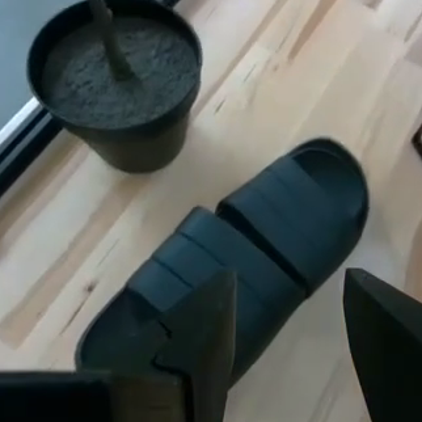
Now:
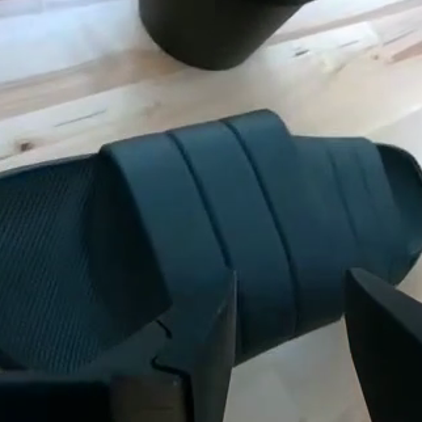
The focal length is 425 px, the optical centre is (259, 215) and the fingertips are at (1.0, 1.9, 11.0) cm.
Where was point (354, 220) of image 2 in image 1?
[296, 227]
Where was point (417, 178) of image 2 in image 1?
[337, 158]
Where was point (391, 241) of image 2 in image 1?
[332, 221]
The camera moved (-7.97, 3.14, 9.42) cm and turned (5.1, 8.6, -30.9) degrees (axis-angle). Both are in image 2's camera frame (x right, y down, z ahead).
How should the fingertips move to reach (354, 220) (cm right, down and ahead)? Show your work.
Same point in image 1: (296, 227)
Lens distortion: small
Corrected for the turn = (296, 227) rotated by (-5.1, -8.6, 30.9) degrees = (214, 264)
Shift in x = 214 − 354 = -140 px
Pixels from centre = 214 − 259 = -45 px
Depth = (focal length × move right − pixels from centre × move ahead) / shift = (425 × (-7.97) − (-45) × 9.42) / (-140) = (-3387.25 − (-423.9)) / (-140) = -2963.35 / (-140) = 21.2 cm
Right of the camera = (x − centre x) × depth / focal length = (354 − 259) × 21.2 / 425 = 4.7 cm
Down from the camera = (y − centre y) × depth / focal length = (220 − 215) × 21.2 / 425 = 0.2 cm
From the fingertips = (right, down, depth) − fingertips = (4.7, 0.2, 21.2) − (1.0, 1.9, 11.0) = (3.7, -1.7, 10.2) cm
Would closing now pinch that exact spot? no
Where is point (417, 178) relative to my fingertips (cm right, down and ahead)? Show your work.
Same point in image 1: (337, 158)
Lens distortion: small
Corrected for the turn = (337, 158) rotated by (-5.1, -8.6, 30.9) degrees = (283, 225)
Shift in x = 283 − 417 = -134 px
Pixels from centre = 283 − 259 = 24 px
Depth = (focal length × move right − pixels from centre × move ahead) / shift = (425 × (-7.97) − 24 × 9.42) / (-134) = (-3387.25 − 226.08) / (-134) = -3613.33 / (-134) = 27.0 cm
Right of the camera = (x − centre x) × depth / focal length = (417 − 259) × 27.0 / 425 = 10.0 cm
Down from the camera = (y − centre y) × depth / focal length = (178 − 215) × 27.0 / 425 = -2.4 cm
From the fingertips = (right, down, depth) − fingertips = (10.0, -2.4, 27.0) − (1.0, 1.9, 11.0) = (9.0, -4.3, 16.0) cm
Would closing now pinch that exact spot? no
